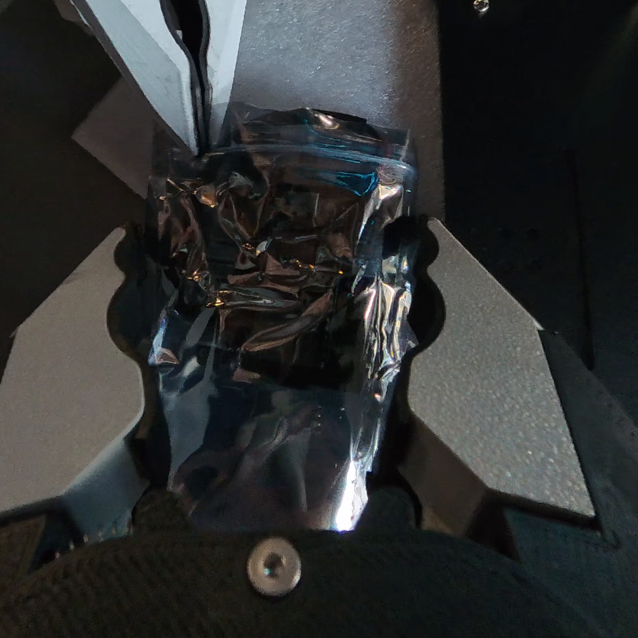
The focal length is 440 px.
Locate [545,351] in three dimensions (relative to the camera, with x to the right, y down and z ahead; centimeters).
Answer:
(4.2, 0.5, 8.9)

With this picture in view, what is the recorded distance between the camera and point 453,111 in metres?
0.144

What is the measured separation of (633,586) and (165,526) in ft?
0.185

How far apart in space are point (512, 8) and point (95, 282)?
0.524ft

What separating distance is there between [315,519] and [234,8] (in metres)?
0.145

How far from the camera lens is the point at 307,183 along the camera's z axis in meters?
0.123

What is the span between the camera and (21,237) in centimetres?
15.7

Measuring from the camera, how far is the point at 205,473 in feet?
0.414

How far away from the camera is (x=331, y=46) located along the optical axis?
0.152 metres

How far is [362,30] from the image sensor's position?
152 mm

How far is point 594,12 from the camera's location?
143mm

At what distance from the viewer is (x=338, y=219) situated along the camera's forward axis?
0.124 m

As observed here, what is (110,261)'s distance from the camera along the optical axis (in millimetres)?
105

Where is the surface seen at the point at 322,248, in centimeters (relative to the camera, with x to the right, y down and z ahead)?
(0.1, -2.1, 12.4)

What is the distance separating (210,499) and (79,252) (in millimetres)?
99

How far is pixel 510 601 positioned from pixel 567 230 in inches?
4.69

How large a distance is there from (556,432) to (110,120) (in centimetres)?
17.0

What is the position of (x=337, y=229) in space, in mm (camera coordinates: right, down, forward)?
(5, -27, 124)
